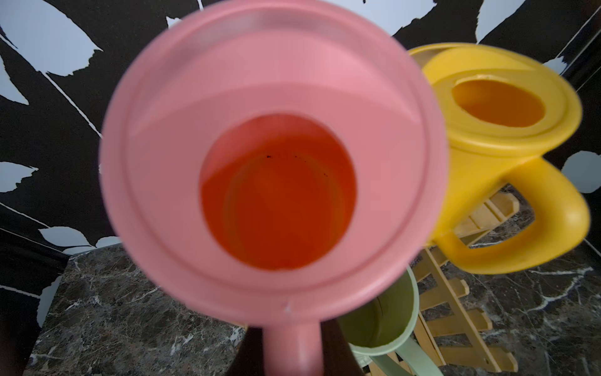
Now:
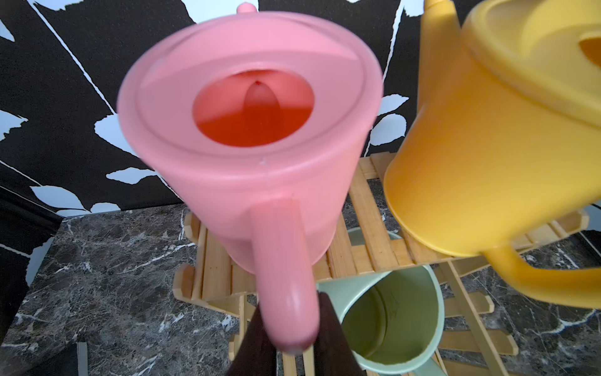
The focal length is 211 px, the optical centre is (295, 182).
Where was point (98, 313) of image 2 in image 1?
[110, 344]
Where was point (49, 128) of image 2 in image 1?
[58, 174]
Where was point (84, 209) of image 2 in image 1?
[90, 245]
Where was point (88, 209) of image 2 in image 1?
[94, 244]
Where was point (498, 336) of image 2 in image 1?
[475, 315]
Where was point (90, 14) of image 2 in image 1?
[94, 75]
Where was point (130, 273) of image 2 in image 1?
[139, 301]
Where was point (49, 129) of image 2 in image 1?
[57, 175]
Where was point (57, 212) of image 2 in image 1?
[64, 251]
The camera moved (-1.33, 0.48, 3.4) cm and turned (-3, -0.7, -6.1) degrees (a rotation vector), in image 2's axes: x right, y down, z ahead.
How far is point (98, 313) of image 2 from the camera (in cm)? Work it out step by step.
In image 1: (110, 344)
Lens distortion: small, but non-square pixels can throw off triangulation
Depth ≈ 39.3 cm
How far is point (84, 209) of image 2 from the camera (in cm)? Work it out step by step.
In image 1: (90, 245)
Lens distortion: small
Without the rotation = (90, 245) rotated by (3, 0.7, 6.1) degrees = (92, 211)
Disparity in x = 92 − 84 = 8 px, too small to triangulate
Depth ≈ 49.8 cm
